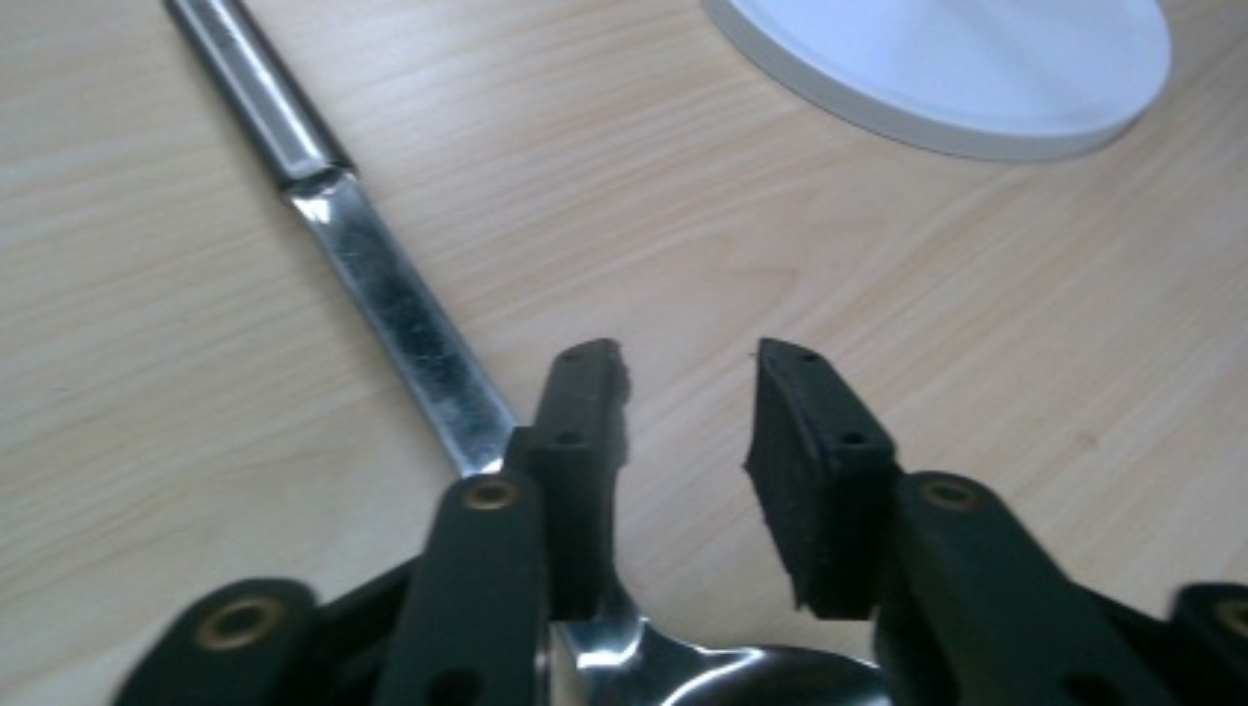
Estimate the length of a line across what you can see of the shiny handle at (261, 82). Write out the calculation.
True size ≈ 1.9 cm
Endpoints: (230, 103), (284, 68)
Size in the image = √((284 - 230)² + (103 - 68)²) = 64 px
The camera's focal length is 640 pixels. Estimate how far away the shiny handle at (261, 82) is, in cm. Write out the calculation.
Depth = focal length × true size / size in the image = 640 × 1.9 / 64 = 19.0 cm
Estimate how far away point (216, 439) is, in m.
0.149
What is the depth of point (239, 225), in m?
0.178
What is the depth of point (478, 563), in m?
0.062
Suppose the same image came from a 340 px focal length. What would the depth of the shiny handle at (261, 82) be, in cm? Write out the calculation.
Depth = focal length × true size / size in the image = 340 × 1.9 / 64 = 10.1 cm
